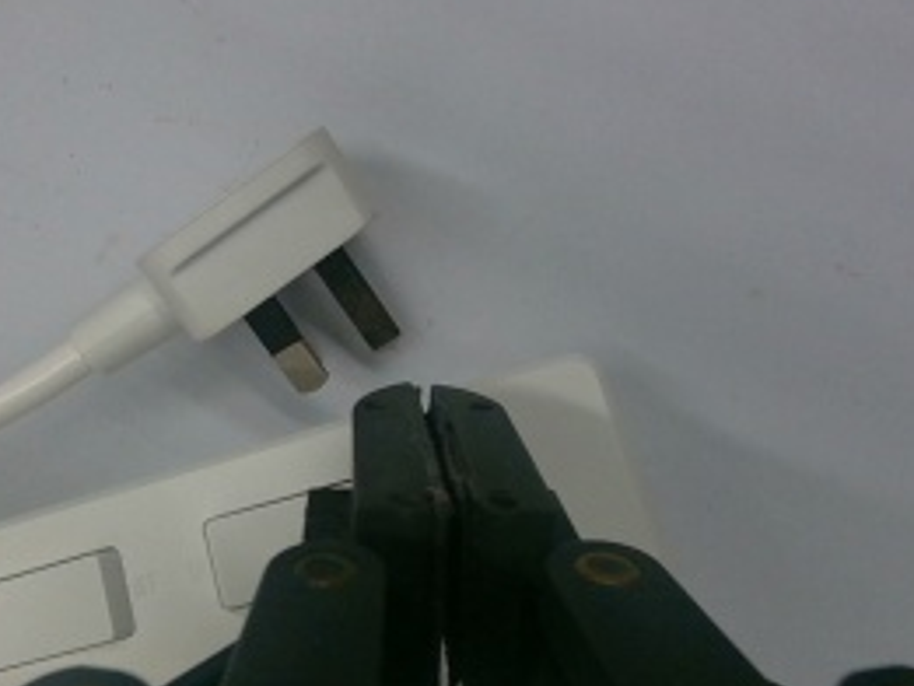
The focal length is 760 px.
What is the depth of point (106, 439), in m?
0.145
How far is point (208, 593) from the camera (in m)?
0.114
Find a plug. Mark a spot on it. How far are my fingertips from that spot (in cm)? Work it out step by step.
Where the fingertips would meet: pixel (415, 449), depth ≈ 11.2 cm
Plug: pixel (271, 236), depth ≈ 10.9 cm
Forward = object depth - fingertip depth = 10.9 - 11.2 = -0.3 cm
Right of the fingertips ≈ -2.1 cm
Down from the fingertips ≈ -3.1 cm
Total distance = √(forward² + right² + down²) = √((-0.3)² + (-2.1)² + (-3.1)²) = 3.8 cm
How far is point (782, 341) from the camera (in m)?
0.125
